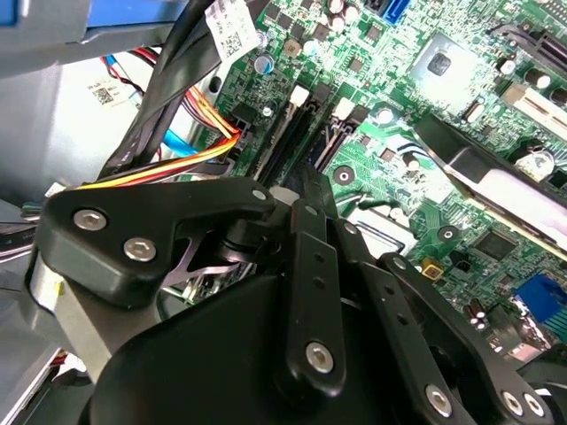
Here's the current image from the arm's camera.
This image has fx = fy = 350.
As the crow flies, the surface at (x=186, y=20) to the surface at (x=73, y=182) is 17.0 cm.
The distance between the lens and the surface at (x=382, y=76) is 17.0 cm.
The depth of the surface at (x=329, y=274) is 8.9 cm.
